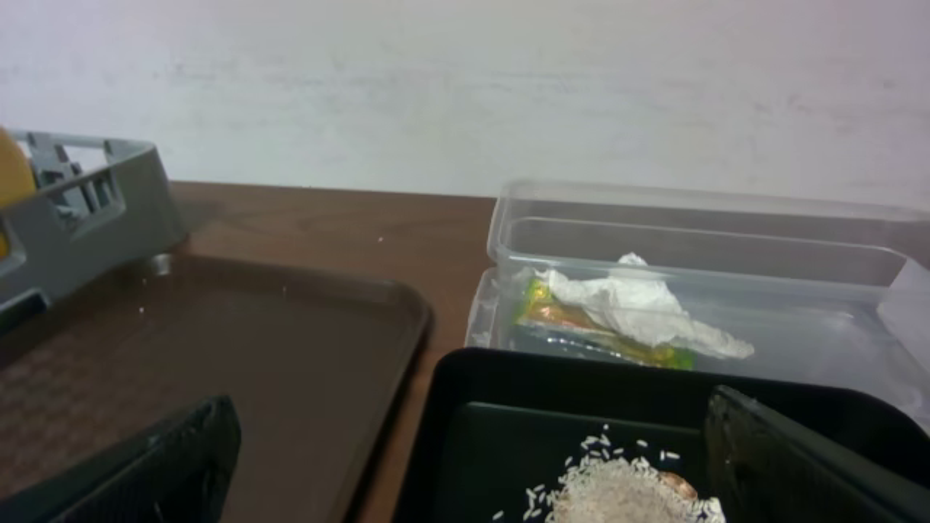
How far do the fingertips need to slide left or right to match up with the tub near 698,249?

It comes to 0.19 m to the right.

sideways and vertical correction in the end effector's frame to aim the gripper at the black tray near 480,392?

It's 0.01 m to the right and 0.14 m down in the gripper's frame.

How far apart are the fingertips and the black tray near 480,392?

I estimate 0.23 m.

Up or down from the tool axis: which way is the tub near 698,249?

To aim directly at the tub near 698,249, the end effector must shift, in its own frame, down.

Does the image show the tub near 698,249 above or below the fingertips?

The tub near 698,249 appears above the fingertips in the image.

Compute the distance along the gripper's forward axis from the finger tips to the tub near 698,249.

0.29 m or so.

